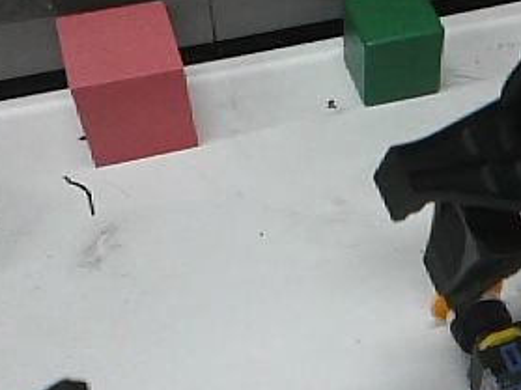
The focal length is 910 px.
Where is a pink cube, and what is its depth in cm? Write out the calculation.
Position in the image: (120, 51)
Edges: (112, 8), (143, 158)
Apparent span = √((143 − 112)² + (158 − 8)²) = 153 px
Physical span ≈ 8.2 cm
Distance = focal length × physical span / apparent span = 910 × 8.2 / 153 = 48.8 cm
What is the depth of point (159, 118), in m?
0.500
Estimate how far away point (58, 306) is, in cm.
45.5
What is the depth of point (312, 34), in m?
0.584
